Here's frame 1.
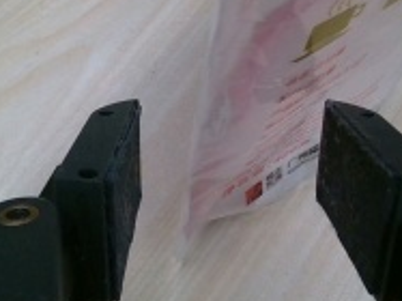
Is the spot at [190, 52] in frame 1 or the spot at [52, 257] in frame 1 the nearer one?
The spot at [52, 257] in frame 1

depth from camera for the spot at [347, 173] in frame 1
Approximately 0.10 metres

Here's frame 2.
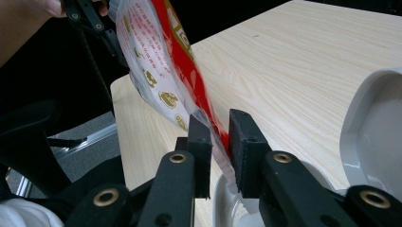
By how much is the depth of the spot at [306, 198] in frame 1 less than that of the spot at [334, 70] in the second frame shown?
0.16 metres

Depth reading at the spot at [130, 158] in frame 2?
Approximately 0.33 metres

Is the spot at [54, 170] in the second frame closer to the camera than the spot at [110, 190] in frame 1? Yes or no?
No

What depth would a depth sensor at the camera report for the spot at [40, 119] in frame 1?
Approximately 0.20 metres

